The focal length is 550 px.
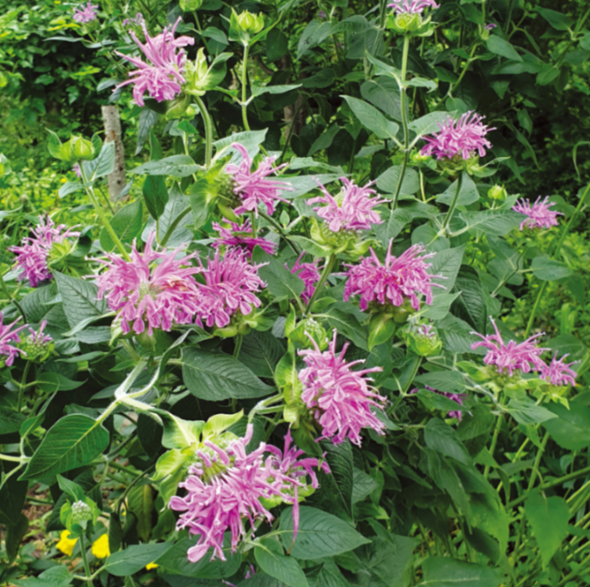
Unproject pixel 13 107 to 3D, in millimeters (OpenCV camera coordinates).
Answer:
(-2072, -1372, 4027)

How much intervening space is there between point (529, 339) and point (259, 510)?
38cm

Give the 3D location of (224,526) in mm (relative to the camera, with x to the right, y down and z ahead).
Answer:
(-45, 151, 354)

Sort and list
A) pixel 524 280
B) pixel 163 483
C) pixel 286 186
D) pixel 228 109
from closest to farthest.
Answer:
1. pixel 163 483
2. pixel 286 186
3. pixel 228 109
4. pixel 524 280

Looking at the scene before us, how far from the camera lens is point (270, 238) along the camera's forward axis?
24.4 inches

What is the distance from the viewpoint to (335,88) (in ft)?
4.01

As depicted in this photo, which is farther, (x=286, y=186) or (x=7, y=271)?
(x=7, y=271)

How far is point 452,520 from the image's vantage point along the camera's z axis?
119cm

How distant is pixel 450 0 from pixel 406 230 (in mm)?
463

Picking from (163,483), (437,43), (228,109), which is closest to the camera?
(163,483)

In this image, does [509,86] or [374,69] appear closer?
[374,69]

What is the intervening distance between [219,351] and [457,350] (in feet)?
0.99

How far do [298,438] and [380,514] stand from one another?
282 millimetres

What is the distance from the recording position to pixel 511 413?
24.9 inches

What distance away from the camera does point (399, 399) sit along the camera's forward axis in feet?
2.07

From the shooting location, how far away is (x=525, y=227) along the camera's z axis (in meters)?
0.96

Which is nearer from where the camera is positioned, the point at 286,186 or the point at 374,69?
the point at 286,186

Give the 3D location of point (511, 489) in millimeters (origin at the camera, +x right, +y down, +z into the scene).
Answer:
(500, 453, 1262)

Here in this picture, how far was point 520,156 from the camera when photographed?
259cm

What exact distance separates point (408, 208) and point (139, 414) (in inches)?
15.4

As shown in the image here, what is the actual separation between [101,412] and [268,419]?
0.62 ft

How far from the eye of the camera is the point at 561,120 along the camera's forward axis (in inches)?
105

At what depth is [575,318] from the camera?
1.62 meters
